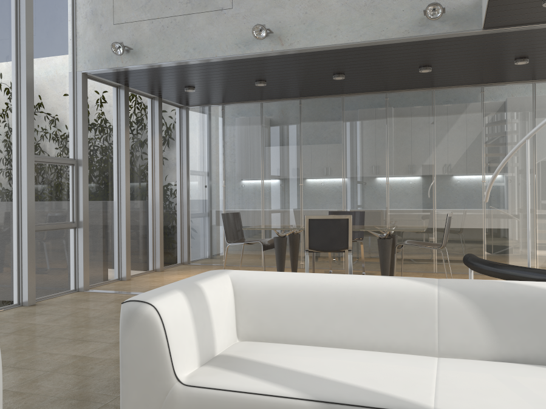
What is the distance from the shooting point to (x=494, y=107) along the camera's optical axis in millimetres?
7604

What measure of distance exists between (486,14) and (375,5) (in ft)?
3.78

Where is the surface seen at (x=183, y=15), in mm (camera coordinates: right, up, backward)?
(-1015, 2150, -6067)

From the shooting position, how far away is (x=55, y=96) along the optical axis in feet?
20.5

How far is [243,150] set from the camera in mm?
8818

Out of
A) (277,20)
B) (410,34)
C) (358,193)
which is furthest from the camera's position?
(358,193)

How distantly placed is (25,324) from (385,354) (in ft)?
11.8

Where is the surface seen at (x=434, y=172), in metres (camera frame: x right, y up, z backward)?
(2.36, 0.48, -7.91)

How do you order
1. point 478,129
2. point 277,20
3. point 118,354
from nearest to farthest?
1. point 118,354
2. point 277,20
3. point 478,129

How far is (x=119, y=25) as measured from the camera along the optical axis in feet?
20.8

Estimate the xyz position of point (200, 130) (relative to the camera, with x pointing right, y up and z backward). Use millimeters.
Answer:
(-1222, 1258, -9059)

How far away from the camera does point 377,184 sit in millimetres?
8133

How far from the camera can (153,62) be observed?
244 inches

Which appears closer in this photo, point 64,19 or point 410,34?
point 410,34

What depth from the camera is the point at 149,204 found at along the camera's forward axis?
822cm

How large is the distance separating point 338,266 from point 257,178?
6.31 ft

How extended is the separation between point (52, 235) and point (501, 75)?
597 centimetres

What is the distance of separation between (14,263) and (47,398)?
3.02m

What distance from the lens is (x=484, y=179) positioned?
766 centimetres

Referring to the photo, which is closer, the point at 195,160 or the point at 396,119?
the point at 396,119

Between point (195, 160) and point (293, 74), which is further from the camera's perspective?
point (195, 160)

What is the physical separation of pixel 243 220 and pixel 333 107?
2.32m

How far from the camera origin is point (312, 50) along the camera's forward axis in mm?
5700
